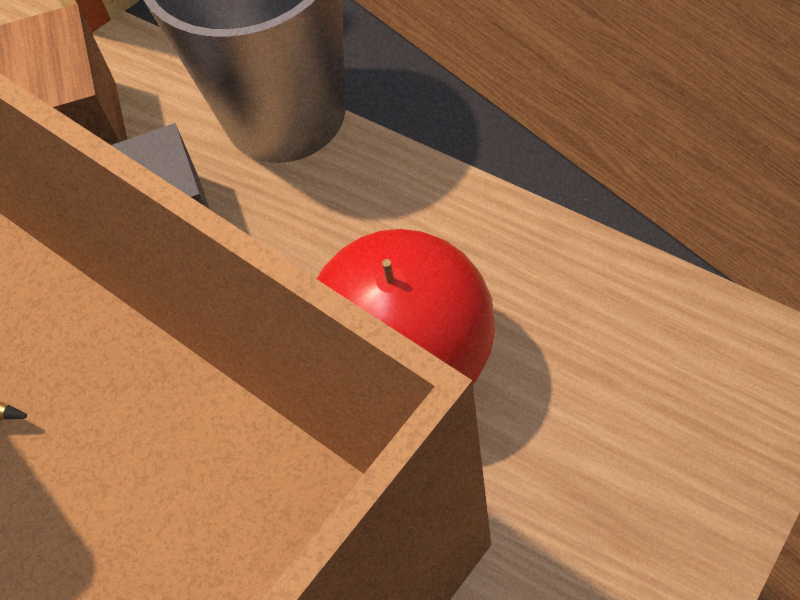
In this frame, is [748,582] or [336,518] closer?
[336,518]

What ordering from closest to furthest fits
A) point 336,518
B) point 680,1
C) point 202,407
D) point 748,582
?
1. point 336,518
2. point 748,582
3. point 202,407
4. point 680,1

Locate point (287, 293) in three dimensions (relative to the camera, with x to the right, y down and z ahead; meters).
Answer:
(-0.027, -0.002, 0.284)

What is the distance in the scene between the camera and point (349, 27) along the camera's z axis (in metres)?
0.479

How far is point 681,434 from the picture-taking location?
38.0 centimetres

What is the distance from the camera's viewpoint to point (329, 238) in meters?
0.429

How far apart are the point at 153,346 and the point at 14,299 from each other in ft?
0.188

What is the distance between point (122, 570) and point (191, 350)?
7.8 centimetres

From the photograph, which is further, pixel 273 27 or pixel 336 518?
pixel 273 27

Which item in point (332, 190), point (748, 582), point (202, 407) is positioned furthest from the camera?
point (332, 190)

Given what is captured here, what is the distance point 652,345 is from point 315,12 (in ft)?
0.508

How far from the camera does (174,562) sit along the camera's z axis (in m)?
0.373

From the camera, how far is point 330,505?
377 mm

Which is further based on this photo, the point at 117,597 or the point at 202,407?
the point at 202,407

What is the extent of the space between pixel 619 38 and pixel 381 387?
3.823ft

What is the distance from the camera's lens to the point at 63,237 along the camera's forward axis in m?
0.404

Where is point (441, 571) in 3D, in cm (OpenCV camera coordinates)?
(1.2, 7.6, 33.3)

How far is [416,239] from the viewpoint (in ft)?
1.198

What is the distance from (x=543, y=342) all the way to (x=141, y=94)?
0.192 meters

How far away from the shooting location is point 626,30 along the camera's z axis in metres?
1.386

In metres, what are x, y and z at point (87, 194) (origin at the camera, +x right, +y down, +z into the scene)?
(-0.088, -0.030, 0.337)

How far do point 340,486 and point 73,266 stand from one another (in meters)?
0.133

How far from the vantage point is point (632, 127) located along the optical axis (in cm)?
131.9
